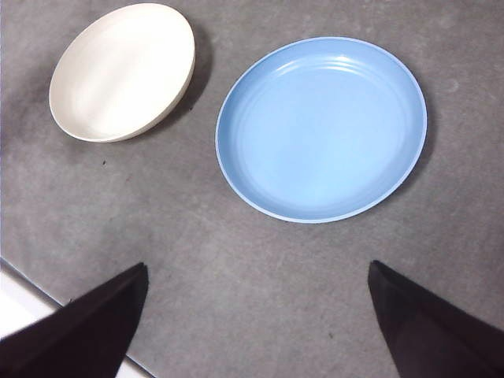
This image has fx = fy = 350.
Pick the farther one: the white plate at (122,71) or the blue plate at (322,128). white plate
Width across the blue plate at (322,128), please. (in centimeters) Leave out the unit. 19.9
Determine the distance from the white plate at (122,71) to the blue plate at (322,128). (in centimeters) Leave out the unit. 27.8
